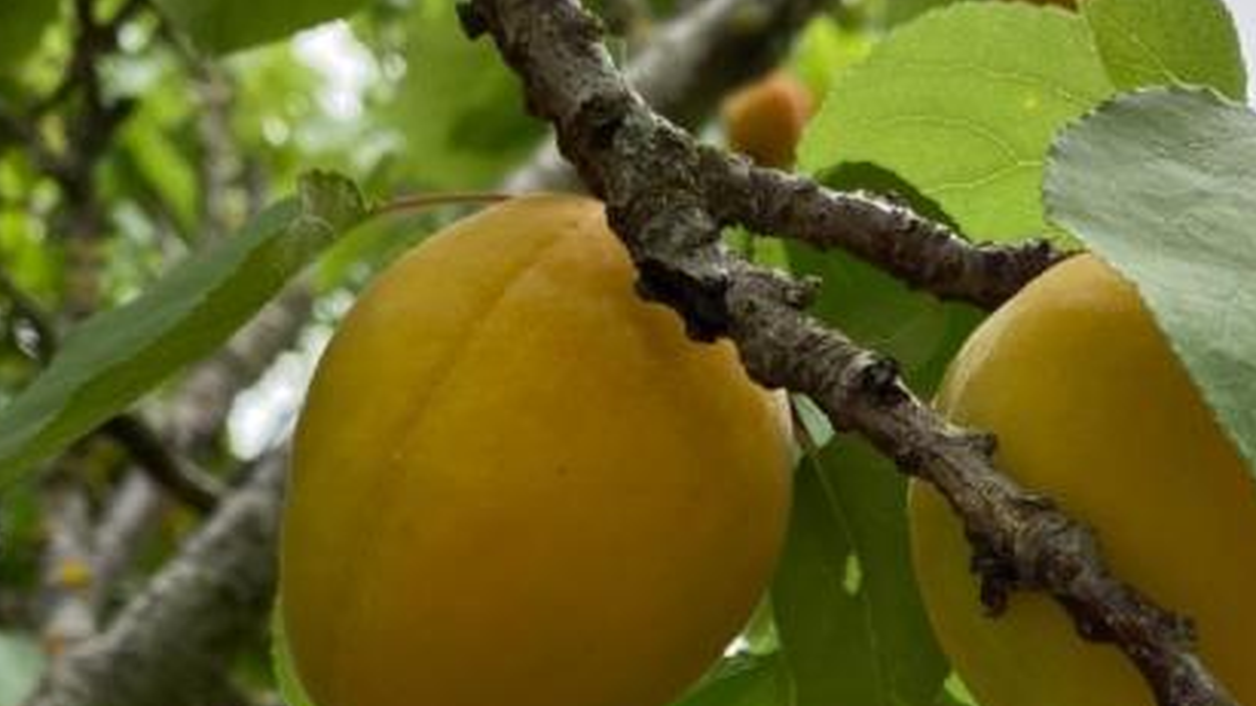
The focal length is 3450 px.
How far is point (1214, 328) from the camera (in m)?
0.22
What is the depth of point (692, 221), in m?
0.26
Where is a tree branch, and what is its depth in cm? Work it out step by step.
Position in the image: (866, 230)
Endpoints: (695, 172), (1028, 282)
Size in the image = √((1028 − 695)² + (282 − 172)²) = 351 px
True size ≈ 2.7 cm
Depth = focal length × true size / size in the image = 3450 × 2.7 / 351 = 26.5 cm
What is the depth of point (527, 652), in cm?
27.0
